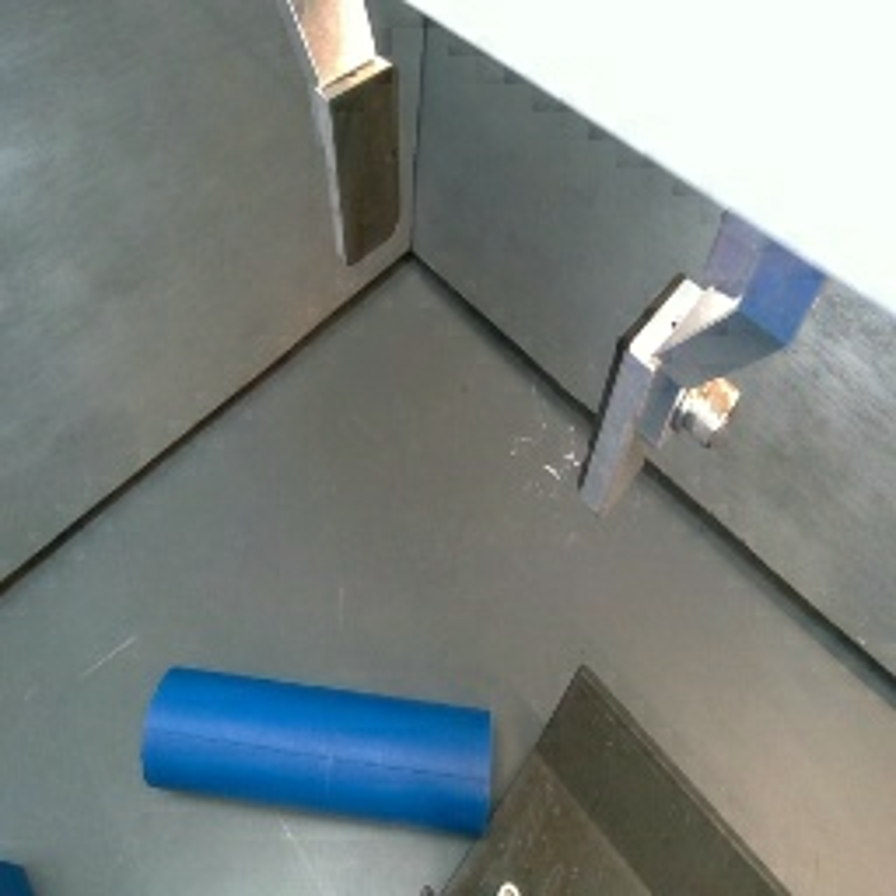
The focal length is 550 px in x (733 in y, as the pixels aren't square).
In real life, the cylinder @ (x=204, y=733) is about 14.7 centimetres long.
